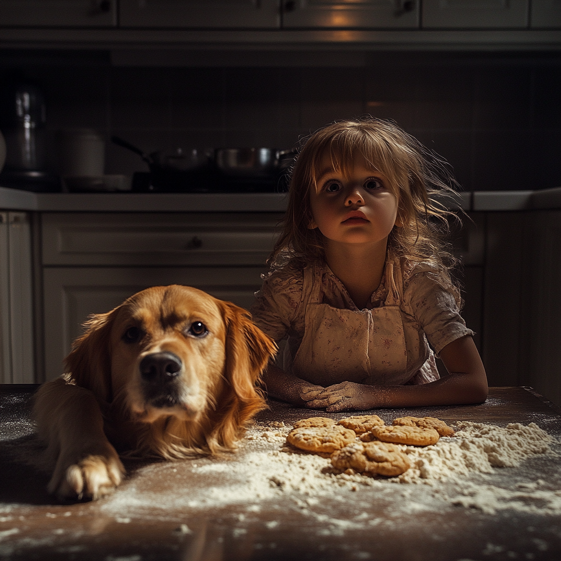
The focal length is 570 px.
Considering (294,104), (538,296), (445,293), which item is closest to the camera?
(445,293)

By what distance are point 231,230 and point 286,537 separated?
1.78 m

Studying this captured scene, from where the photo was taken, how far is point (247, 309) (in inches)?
86.7

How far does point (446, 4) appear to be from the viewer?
244 cm

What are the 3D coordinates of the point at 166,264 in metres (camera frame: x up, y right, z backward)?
(0.06, -0.45, -2.25)

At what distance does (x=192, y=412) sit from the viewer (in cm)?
74

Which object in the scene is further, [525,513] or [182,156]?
[182,156]

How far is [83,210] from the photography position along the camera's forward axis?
220 cm

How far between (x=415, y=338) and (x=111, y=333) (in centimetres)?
75

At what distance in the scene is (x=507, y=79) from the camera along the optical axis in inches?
116

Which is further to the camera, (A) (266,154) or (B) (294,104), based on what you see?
(B) (294,104)

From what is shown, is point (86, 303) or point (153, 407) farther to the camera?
point (86, 303)

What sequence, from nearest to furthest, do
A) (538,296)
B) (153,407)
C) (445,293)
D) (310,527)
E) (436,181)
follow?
1. (310,527)
2. (153,407)
3. (445,293)
4. (436,181)
5. (538,296)

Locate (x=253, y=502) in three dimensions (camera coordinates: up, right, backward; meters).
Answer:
(-0.23, -0.03, -0.59)

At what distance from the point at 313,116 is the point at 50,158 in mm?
1377

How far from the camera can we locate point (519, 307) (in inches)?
90.7

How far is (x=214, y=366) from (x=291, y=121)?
7.76 feet

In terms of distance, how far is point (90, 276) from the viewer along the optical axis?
88.3 inches

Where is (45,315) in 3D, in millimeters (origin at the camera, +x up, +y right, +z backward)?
(-137, -927, -2254)

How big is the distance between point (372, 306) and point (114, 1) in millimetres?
1897

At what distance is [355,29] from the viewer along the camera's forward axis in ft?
8.05

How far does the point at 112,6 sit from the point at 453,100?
1721mm

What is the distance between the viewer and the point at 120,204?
2203 mm
